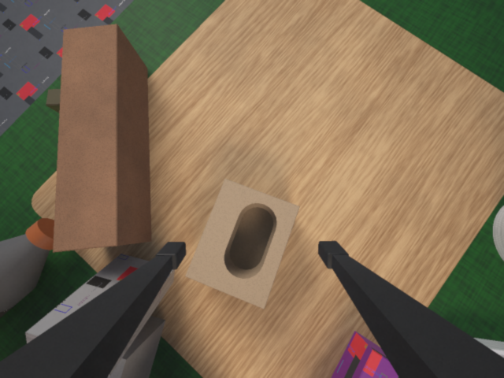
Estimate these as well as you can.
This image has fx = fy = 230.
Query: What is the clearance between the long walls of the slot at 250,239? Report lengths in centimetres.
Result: 3.5 centimeters
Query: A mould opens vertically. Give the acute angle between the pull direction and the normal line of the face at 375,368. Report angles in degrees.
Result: 0 degrees
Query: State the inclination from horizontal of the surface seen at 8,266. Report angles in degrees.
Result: 38 degrees
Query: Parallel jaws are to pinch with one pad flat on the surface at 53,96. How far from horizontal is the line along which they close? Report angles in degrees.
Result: 90 degrees
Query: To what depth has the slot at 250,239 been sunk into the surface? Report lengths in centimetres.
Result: 4.2 centimeters
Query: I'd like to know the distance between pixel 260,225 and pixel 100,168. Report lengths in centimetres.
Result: 15.8 centimeters
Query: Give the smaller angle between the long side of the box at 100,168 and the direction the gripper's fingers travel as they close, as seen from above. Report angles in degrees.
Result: 85 degrees
